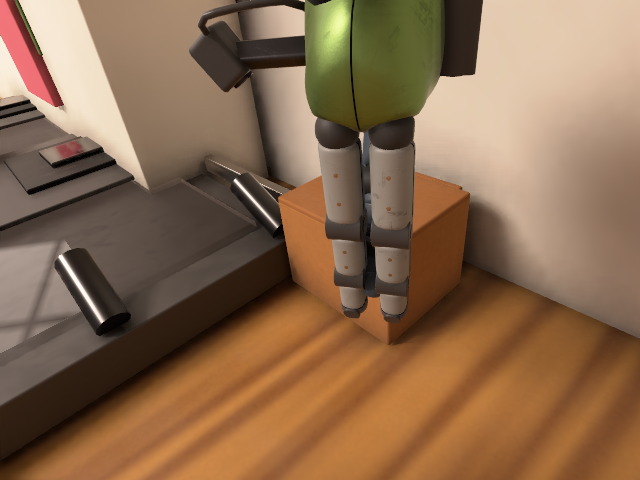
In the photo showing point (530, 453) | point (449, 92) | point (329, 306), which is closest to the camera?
point (530, 453)

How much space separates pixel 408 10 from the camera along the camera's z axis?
14.4cm

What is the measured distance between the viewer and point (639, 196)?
0.264m

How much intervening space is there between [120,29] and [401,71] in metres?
0.369

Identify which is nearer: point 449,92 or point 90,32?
point 449,92

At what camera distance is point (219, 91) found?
0.495 m

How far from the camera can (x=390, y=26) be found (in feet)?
0.460

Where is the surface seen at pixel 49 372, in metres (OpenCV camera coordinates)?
(-0.182, 0.089, 0.278)

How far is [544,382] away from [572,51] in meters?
0.216

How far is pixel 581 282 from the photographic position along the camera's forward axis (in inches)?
12.58

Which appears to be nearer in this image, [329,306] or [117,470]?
[117,470]

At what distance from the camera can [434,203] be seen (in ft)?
1.025

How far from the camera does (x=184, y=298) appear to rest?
326 millimetres

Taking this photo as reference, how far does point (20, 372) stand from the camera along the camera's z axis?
280mm

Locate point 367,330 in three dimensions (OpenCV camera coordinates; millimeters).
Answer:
(39, 73, 335)

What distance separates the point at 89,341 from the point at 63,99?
460 millimetres

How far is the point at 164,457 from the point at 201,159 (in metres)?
0.345

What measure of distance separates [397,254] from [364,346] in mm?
150

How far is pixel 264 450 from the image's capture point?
265 mm

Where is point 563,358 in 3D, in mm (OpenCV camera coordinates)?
(176, 86, 298)

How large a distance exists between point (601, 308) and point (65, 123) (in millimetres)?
762

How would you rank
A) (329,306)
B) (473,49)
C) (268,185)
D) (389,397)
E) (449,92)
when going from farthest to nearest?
(268,185), (329,306), (449,92), (389,397), (473,49)

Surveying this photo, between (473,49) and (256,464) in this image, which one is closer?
(473,49)
